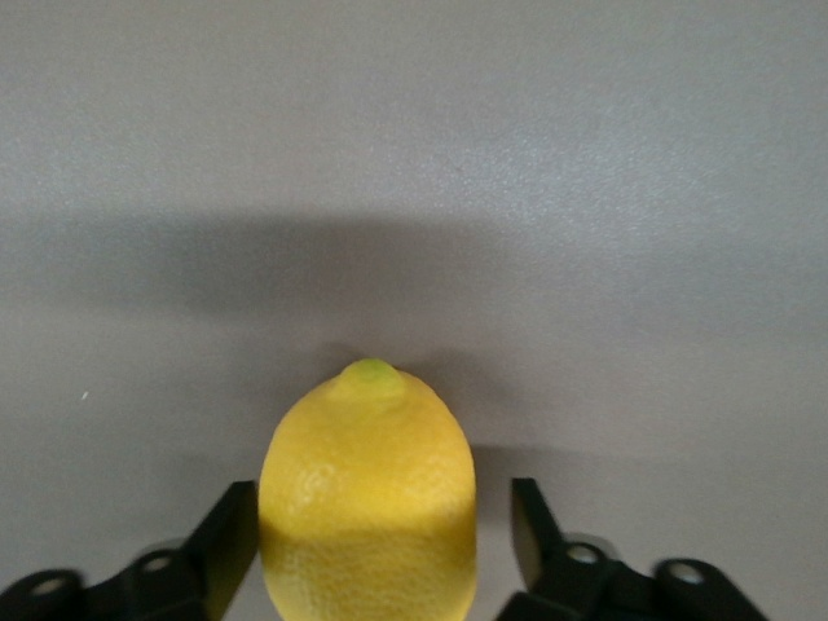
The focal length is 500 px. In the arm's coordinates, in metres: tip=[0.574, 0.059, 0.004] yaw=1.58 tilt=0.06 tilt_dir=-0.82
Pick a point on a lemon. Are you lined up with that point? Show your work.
Lemon: pixel (366, 484)
Going straight down, the gripper lands at: (384, 494)
Error right in the image ≈ 0.000 m
Error up in the image ≈ 0.024 m
Image right, in the arm's axes = (cos(yaw), sin(yaw)) = (cos(1.58), sin(1.58)) = (-0.009, 1.000)
Image up, in the arm's axes = (-sin(yaw), cos(yaw)) = (-1.000, -0.009)
Move = error right * image right + error up * image up = 0.000 * (-0.009, 1.000) + 0.024 * (-1.000, -0.009) = (-0.024, 0.000) m
Goal = tip + move = (0.574, 0.059) + (-0.024, 0.000) = (0.550, 0.059) m
Distance to move = sqrt((-0.024)^2 + 0.000^2) = 0.024 m
Lined up (within 0.02 m)? 0.024 >= 0.02, so no
